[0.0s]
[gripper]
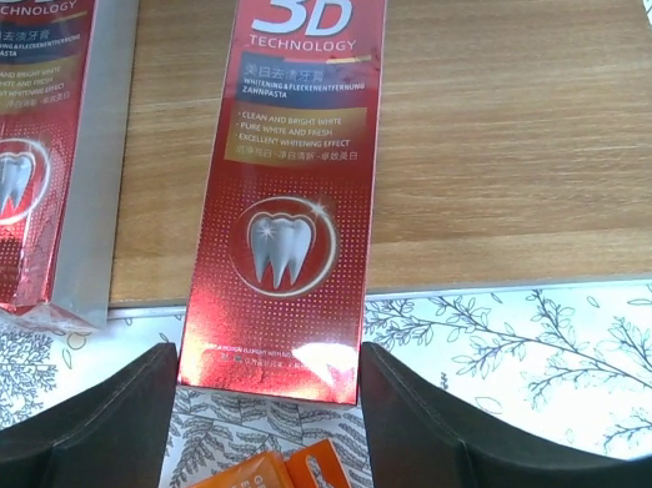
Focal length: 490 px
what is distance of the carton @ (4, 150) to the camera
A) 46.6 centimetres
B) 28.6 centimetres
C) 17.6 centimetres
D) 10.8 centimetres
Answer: C
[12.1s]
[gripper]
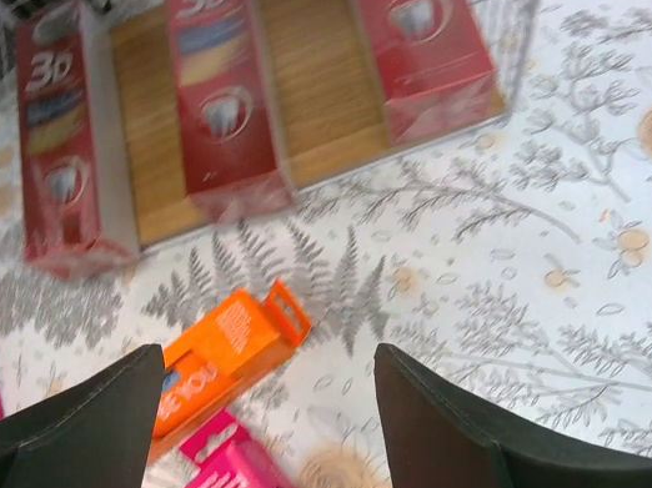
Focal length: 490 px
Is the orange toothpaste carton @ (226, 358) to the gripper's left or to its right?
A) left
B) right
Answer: A
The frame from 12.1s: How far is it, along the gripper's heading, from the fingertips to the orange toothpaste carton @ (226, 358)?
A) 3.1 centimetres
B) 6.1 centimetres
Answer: B
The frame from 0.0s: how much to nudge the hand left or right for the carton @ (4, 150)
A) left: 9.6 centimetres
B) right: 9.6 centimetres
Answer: A
